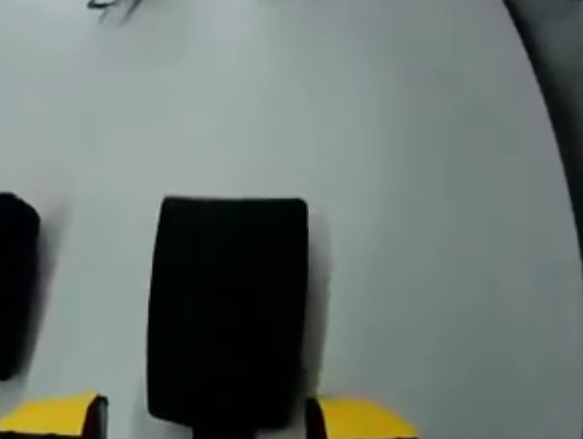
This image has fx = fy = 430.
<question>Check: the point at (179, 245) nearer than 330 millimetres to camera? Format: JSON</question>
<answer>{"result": true}</answer>
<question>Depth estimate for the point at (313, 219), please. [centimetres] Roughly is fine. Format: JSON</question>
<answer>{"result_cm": 18}</answer>
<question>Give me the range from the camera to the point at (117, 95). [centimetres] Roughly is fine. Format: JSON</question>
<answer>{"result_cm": 20}</answer>
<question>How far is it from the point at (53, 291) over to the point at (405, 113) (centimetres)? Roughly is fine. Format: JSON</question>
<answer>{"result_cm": 18}</answer>
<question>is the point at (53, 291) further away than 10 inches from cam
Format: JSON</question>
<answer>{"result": false}</answer>
